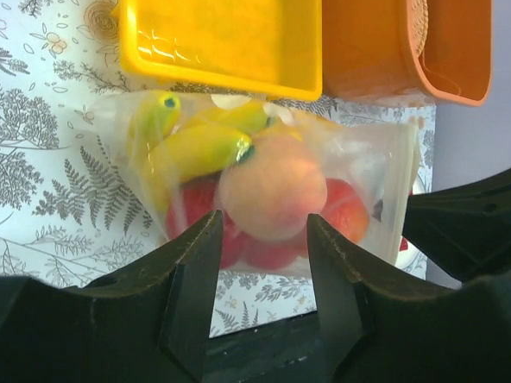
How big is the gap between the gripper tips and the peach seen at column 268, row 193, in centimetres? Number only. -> 5.7
